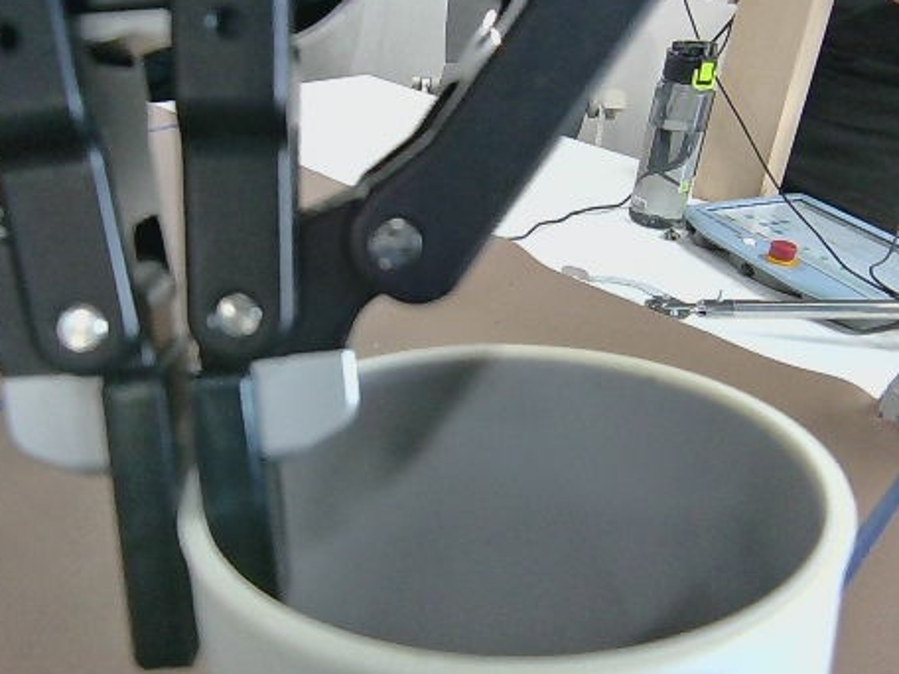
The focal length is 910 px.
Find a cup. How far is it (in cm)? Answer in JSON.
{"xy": [560, 554], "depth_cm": 15.7}
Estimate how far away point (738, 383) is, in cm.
62.7
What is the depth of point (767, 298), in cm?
100.2
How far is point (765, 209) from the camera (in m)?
1.172
